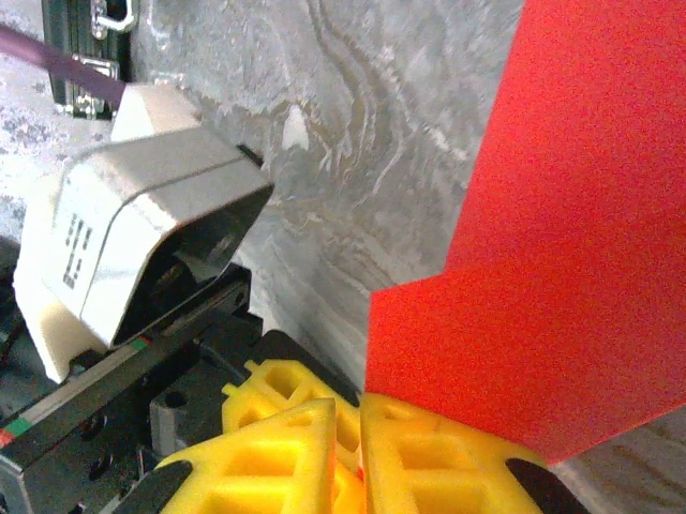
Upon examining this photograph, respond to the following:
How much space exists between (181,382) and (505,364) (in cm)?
8.9

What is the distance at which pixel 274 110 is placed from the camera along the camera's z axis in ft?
0.60

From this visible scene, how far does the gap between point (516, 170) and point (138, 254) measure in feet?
0.26

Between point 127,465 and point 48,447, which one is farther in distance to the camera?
point 127,465

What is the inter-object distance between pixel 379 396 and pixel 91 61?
0.46 m

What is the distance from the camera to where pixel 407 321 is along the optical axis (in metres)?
0.08

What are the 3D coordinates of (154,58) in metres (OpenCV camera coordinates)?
(-0.160, -0.168, 0.349)

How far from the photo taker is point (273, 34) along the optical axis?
17.8cm

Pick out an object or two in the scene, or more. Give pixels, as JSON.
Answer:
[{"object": "paper", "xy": [568, 237]}]

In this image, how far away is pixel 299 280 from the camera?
0.18 meters

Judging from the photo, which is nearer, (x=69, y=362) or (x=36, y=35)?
(x=69, y=362)

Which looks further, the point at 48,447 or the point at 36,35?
the point at 36,35

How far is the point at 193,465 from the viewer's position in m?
0.06

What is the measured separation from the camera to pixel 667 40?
0.221 feet

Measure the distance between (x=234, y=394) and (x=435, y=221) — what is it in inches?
2.92

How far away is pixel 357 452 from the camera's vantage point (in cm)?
12.6

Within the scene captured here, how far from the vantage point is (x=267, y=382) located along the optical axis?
127mm

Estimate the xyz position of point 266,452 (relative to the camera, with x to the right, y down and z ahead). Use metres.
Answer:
(-0.013, 0.034, 0.072)
